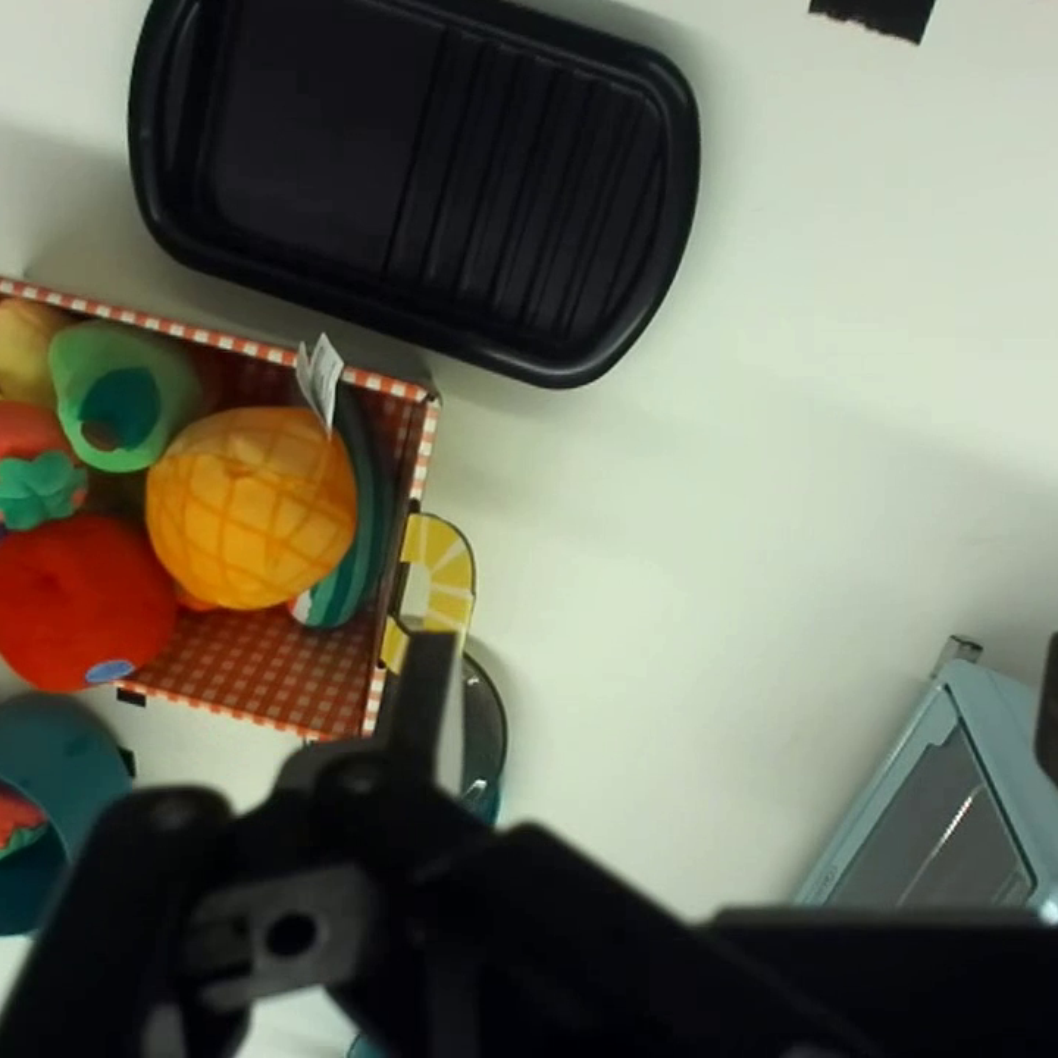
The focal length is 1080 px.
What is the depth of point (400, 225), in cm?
51.4
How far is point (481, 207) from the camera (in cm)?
50.6
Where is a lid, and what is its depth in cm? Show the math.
Pixel: (418, 159)
Endpoints: (135, 64), (684, 247)
Size in the image = sqrt((684 - 135)^2 + (247 - 64)^2) = 579 px
Actual size ≈ 25.8 cm
Depth = focal length * actual size / size in the image = 1080 * 25.8 / 579 = 48.1 cm
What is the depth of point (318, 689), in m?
0.527
